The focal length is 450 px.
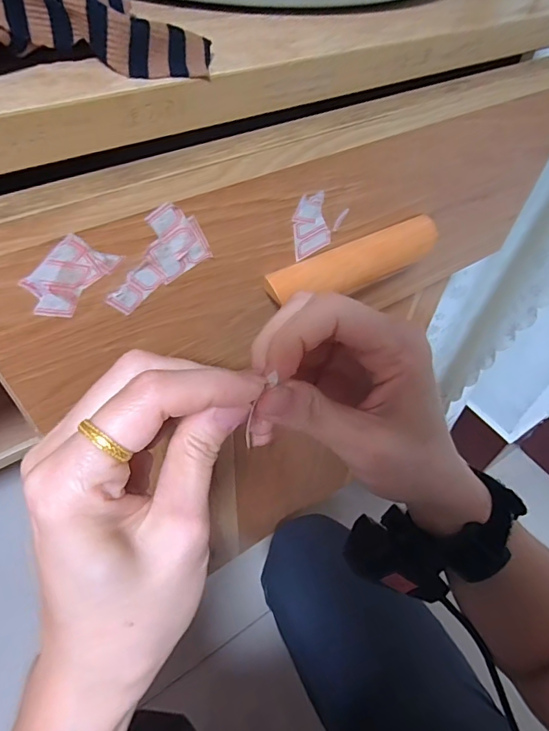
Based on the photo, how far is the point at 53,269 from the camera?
166 mm

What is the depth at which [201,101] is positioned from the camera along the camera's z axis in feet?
0.553

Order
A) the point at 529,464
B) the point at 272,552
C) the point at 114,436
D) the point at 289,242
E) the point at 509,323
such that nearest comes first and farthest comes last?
the point at 114,436 < the point at 289,242 < the point at 509,323 < the point at 272,552 < the point at 529,464

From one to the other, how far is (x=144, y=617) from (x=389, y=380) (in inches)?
4.99

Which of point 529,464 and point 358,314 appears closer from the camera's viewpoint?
point 358,314

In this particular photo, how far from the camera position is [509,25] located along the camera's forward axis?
0.800 ft

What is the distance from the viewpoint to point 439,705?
396 mm

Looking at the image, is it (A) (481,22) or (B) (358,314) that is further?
(A) (481,22)

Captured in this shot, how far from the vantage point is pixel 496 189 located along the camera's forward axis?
0.327 m

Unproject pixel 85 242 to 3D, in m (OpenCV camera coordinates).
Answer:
(-0.070, -0.045, 0.166)

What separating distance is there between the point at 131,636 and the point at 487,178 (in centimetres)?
33.2

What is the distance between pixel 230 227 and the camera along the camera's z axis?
201 mm

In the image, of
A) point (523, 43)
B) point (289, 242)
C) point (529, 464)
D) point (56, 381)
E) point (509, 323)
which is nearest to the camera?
point (56, 381)

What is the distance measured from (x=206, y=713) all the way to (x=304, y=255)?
2.200ft

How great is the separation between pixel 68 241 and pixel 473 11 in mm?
255

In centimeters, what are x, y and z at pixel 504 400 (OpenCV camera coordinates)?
(39.4, 5.9, 77.7)

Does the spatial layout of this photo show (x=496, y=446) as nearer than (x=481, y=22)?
No

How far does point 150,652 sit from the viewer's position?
151mm

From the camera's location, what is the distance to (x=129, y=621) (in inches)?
5.78

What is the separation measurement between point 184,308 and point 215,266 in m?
0.026

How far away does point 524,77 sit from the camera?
0.255 m

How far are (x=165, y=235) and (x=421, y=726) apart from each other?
46.5 centimetres

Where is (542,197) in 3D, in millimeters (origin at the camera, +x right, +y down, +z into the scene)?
(328, -205, 553)
